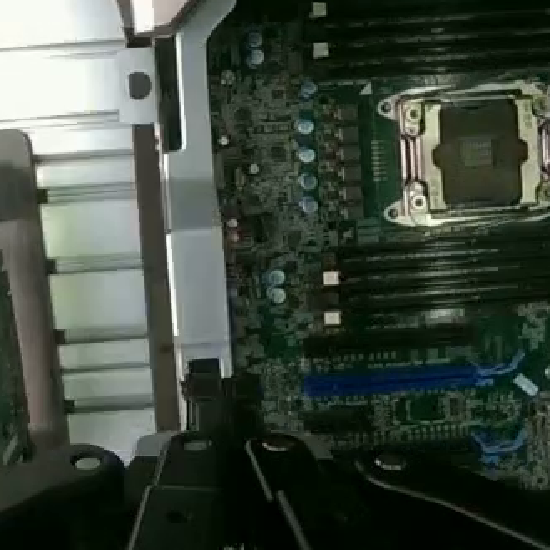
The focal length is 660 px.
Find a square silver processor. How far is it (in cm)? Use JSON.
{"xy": [478, 164], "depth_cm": 34.9}
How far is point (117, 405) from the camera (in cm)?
36.9
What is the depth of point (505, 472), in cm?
35.6
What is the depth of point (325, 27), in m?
0.335
